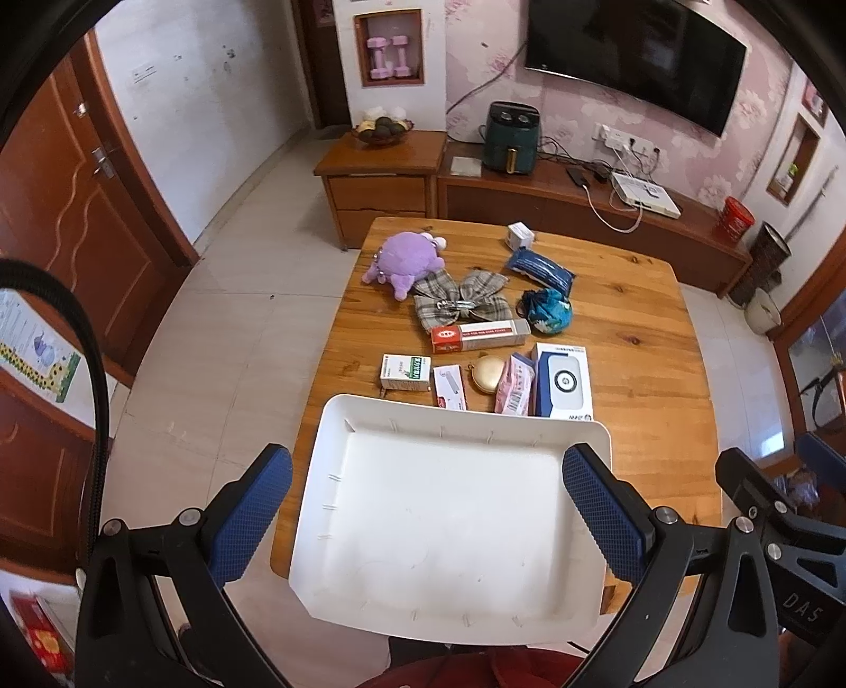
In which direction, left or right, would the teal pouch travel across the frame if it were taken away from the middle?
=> right
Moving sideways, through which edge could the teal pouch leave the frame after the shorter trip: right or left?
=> right
